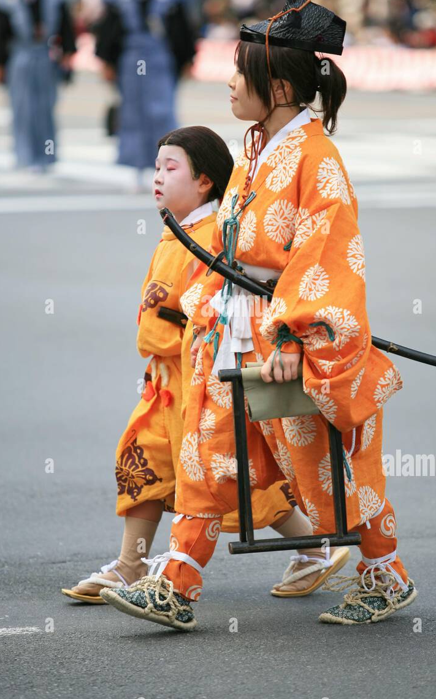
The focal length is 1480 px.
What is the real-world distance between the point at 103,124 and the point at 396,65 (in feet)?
25.0

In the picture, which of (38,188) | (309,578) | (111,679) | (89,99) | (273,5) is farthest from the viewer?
(273,5)

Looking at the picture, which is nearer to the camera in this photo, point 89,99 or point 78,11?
point 89,99

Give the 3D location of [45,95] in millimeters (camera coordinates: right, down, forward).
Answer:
(-1771, -2610, 15192)

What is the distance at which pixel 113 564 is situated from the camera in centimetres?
439

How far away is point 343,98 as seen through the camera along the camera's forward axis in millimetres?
4092

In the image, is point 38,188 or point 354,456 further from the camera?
point 38,188

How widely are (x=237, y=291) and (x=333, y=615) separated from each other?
0.97 meters

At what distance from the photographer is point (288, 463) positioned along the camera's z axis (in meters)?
4.00

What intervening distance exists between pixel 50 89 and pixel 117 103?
99 centimetres

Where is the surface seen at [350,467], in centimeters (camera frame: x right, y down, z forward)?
(36, 32, 396)

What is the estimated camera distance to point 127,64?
14.1m

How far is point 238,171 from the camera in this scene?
405 centimetres

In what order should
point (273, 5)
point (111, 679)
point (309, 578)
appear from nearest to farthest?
1. point (111, 679)
2. point (309, 578)
3. point (273, 5)

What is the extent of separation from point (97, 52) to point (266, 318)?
10.6 meters

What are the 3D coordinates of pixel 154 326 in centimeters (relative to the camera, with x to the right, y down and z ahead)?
(-19, -7, 433)

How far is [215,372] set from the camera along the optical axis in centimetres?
400

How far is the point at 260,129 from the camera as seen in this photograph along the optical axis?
13.2ft

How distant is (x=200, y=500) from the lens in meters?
4.02

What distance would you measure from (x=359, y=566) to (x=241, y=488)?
1.82 feet

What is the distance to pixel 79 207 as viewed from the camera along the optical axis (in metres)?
12.8

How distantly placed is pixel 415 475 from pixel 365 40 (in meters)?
22.4

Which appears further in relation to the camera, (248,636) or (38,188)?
(38,188)
